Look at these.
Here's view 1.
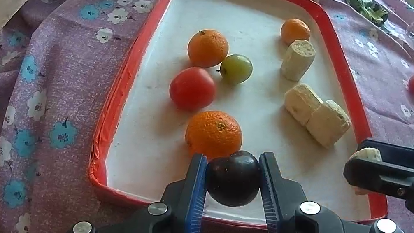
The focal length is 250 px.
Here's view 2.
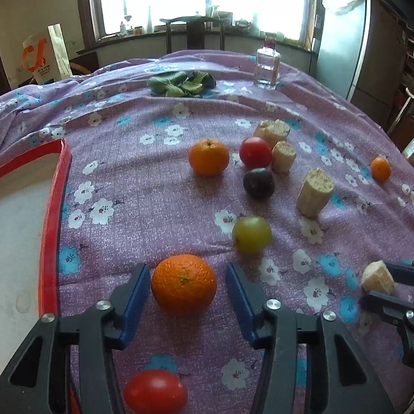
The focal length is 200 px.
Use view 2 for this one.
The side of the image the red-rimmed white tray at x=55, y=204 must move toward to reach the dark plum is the right.
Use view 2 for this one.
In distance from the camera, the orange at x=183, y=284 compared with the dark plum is closer.
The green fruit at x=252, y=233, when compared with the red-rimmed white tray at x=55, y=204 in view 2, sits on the right.
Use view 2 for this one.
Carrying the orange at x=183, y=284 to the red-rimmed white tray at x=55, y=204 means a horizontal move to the left in the frame.
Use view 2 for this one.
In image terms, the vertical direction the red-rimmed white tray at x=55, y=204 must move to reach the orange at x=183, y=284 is down.
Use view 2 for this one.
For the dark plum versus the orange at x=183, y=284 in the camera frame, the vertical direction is up.
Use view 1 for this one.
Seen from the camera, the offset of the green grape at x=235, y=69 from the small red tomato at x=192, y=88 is 3.1cm right, 1.7cm up and 3.4cm forward.
